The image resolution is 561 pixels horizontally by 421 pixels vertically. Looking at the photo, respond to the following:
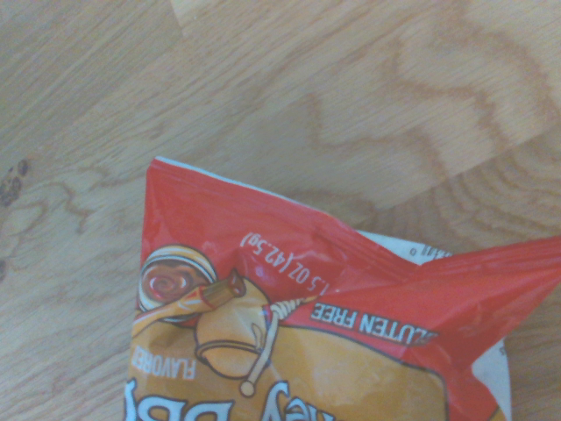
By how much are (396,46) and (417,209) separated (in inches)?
2.23

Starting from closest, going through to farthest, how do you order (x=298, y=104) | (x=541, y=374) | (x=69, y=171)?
1. (x=541, y=374)
2. (x=298, y=104)
3. (x=69, y=171)

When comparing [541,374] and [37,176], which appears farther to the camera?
[37,176]

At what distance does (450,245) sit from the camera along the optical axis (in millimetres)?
170

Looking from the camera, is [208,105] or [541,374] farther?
[208,105]

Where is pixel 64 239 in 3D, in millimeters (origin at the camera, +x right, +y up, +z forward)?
(-94, -15, 231)

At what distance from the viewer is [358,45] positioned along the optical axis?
188 millimetres

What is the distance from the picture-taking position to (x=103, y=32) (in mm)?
237

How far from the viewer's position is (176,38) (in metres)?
0.219

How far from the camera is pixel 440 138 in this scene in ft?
0.572

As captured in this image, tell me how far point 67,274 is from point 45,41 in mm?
111

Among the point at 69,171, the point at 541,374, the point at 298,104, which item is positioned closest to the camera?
the point at 541,374

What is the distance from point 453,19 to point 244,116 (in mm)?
80

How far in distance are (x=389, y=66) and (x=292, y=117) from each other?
3.8cm

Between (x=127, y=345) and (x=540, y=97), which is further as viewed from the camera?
(x=127, y=345)

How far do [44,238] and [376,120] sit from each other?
6.04 inches

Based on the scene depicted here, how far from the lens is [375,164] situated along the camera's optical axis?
18.2 centimetres

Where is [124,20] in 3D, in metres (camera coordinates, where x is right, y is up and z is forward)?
(-0.068, 0.080, 0.232)

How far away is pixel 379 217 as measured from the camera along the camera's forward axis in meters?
0.179

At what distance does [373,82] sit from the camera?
0.185 m

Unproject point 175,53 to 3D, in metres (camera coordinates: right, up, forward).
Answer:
(-0.043, 0.062, 0.218)

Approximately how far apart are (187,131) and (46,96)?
0.081 m

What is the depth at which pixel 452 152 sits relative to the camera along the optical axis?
0.172 m
